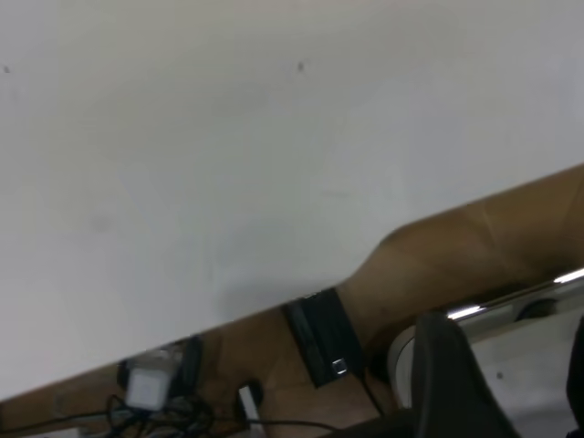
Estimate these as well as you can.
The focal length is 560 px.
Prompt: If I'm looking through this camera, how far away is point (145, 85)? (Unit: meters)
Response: 0.417 m, roughly.

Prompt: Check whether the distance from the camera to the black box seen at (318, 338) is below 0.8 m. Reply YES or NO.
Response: NO

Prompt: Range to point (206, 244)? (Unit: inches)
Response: Maybe 16.2 in.

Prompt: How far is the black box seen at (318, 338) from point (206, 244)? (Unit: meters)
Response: Around 0.782 m.

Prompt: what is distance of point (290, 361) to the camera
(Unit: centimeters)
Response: That's 119.2 cm.

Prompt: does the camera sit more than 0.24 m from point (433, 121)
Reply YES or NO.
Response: YES

